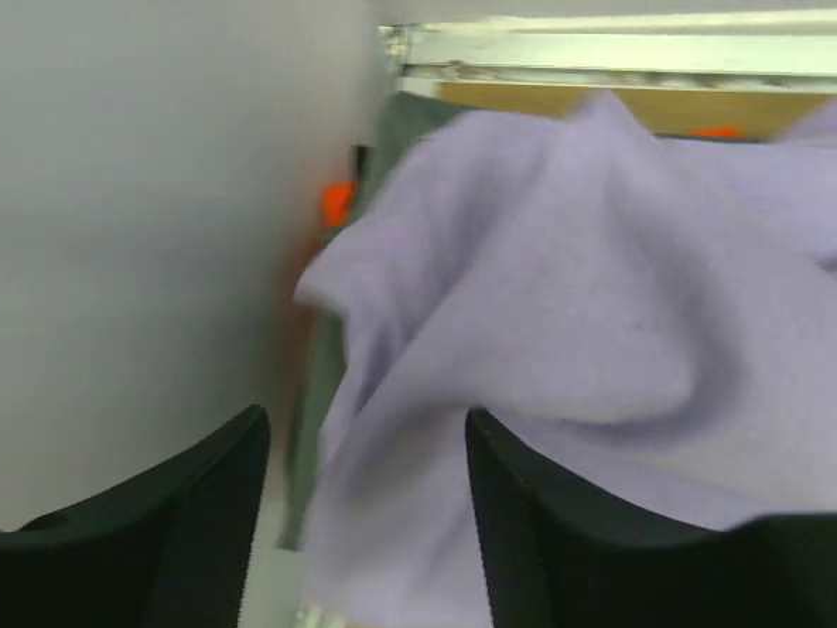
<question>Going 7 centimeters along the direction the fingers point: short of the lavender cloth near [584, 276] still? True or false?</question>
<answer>false</answer>
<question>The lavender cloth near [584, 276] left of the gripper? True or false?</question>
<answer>false</answer>
